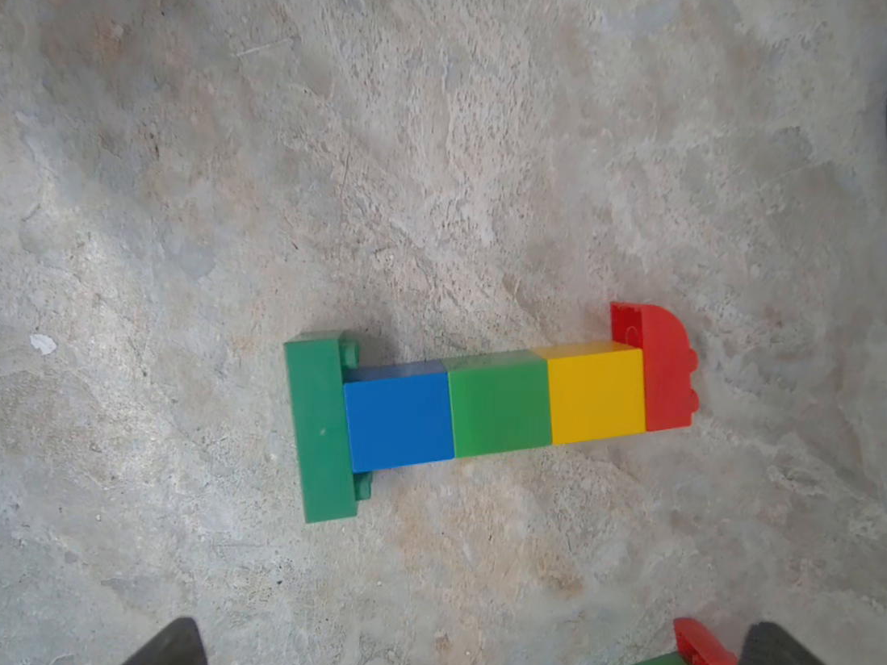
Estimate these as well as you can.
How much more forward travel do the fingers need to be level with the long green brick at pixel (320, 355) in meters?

roughly 0.107m

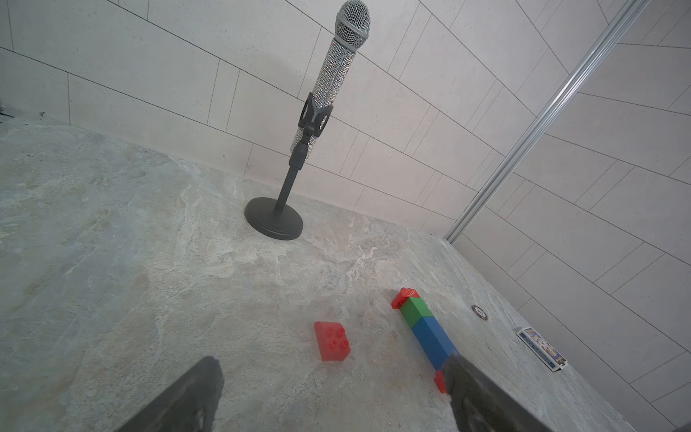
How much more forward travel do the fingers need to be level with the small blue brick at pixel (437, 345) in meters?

roughly 0.184m

